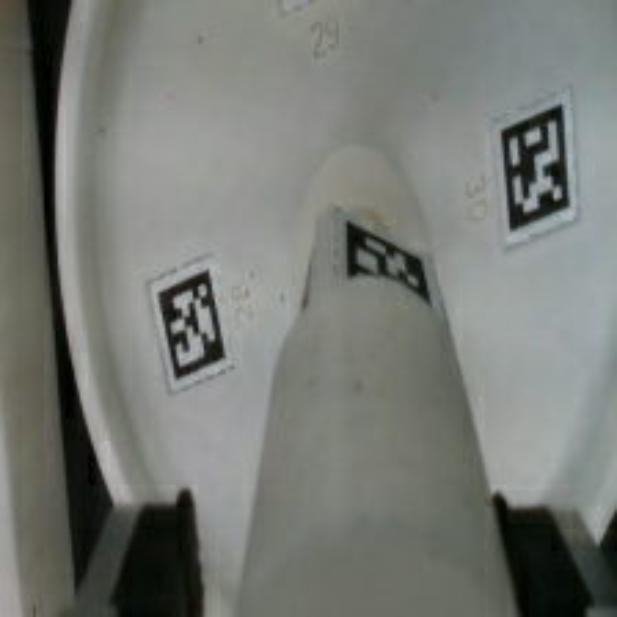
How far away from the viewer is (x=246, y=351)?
163 mm

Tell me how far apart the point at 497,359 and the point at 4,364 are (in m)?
0.17

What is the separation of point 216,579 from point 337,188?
100 millimetres

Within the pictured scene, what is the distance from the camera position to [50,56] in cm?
15.4

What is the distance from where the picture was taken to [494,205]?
0.493 ft

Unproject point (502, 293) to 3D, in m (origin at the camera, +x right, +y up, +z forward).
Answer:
(0.067, 0.002, 0.154)

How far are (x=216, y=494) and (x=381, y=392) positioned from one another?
0.377 ft

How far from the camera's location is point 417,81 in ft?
0.48

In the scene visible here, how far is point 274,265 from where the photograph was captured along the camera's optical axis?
158mm

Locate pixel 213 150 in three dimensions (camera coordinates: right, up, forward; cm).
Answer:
(-3.5, 3.0, 15.3)

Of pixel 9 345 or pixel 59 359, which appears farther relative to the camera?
pixel 59 359

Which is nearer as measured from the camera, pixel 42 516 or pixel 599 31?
pixel 599 31

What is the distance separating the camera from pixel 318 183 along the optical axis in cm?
15.2

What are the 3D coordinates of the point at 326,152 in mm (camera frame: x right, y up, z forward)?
(5, 29, 151)

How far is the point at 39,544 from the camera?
16.2cm

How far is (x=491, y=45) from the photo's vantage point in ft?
0.47

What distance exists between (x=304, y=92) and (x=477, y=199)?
0.06 meters

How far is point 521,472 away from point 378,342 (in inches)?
4.31

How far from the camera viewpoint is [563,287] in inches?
6.00

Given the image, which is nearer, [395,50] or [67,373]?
[395,50]

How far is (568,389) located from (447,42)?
0.08 meters
